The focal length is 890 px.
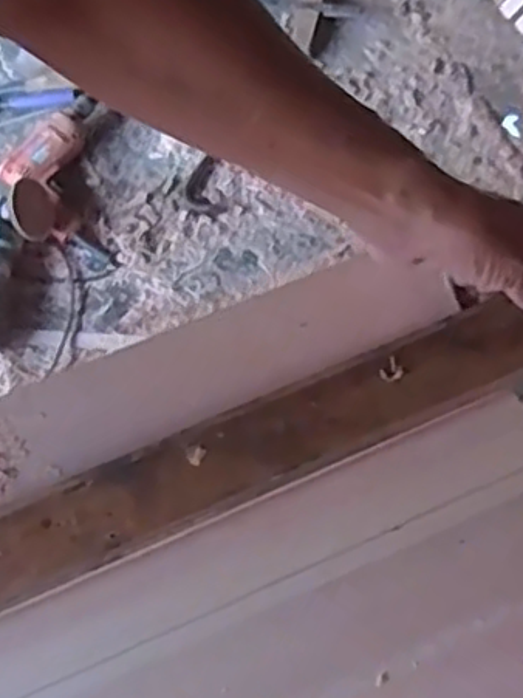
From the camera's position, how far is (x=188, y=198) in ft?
4.672

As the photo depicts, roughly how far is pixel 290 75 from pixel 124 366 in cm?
21.2

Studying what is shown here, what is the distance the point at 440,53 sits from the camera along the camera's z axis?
1552 mm

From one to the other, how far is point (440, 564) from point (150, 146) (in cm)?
108.5

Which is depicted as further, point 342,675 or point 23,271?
point 23,271

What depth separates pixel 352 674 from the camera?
1.608 ft

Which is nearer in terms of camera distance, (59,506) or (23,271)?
(59,506)

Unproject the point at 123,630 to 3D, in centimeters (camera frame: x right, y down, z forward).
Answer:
(-7.6, 15.3, 48.9)

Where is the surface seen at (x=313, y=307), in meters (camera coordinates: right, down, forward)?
(0.032, -0.027, 0.570)

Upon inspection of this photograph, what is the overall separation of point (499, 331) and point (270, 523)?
0.598ft

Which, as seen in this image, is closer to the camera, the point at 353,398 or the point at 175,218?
the point at 353,398

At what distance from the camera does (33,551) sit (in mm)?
480

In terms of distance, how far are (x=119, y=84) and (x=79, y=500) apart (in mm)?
227

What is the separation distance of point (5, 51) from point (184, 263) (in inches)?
20.41

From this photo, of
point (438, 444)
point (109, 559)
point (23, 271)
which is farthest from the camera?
point (23, 271)

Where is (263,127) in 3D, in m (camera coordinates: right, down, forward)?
(0.001, -0.112, 0.441)

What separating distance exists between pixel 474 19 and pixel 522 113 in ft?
0.658

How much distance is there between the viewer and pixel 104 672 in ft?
1.574

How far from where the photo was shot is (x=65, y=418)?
1.755 feet

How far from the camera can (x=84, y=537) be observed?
48.5 centimetres

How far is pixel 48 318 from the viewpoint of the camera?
1346mm

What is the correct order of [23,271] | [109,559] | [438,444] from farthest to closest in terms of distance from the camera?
[23,271], [438,444], [109,559]

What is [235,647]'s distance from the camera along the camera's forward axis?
1.614 ft
